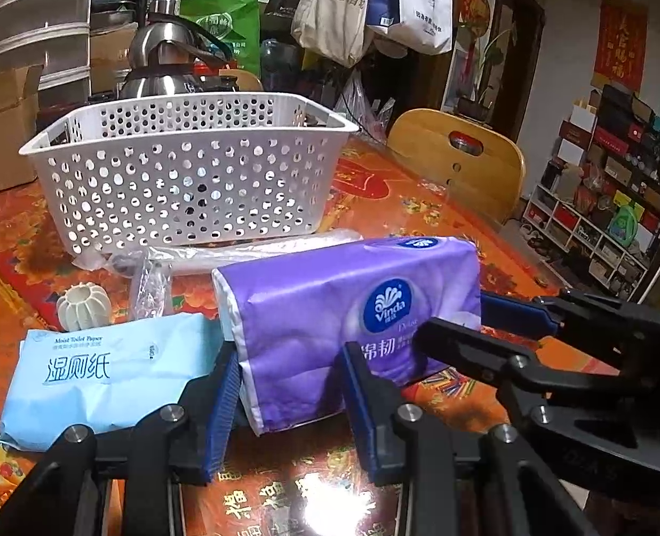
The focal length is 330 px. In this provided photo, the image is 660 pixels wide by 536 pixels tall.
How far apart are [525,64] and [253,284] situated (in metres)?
3.42

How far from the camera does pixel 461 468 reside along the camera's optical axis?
0.07 meters

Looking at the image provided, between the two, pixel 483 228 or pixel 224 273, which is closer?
pixel 224 273

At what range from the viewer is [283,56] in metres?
1.08

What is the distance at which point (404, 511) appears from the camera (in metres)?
0.05

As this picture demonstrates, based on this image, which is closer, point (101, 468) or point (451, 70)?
point (101, 468)

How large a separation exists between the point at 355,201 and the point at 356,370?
36.2cm

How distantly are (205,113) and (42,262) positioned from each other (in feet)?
0.91

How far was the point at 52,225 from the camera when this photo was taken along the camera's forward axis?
28.4 cm

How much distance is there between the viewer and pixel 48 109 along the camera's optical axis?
361 mm

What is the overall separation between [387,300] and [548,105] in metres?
3.31

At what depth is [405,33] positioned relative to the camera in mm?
725

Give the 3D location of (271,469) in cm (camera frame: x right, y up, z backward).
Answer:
(-3.0, -11.4, -15.8)

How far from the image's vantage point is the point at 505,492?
0.05 m

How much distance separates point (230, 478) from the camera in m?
0.15

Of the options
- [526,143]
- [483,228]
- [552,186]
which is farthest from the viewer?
[526,143]

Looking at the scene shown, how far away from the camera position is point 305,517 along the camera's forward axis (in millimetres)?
138

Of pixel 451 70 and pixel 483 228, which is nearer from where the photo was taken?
pixel 483 228

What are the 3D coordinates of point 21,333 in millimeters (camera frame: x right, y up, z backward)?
(-245, -55, -171)

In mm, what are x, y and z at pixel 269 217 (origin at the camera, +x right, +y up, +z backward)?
(-55, 47, -297)

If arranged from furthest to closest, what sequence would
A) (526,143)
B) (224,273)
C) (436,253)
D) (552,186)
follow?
(526,143), (552,186), (436,253), (224,273)

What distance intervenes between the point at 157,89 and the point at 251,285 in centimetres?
47.5

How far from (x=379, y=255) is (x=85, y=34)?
2.434 feet
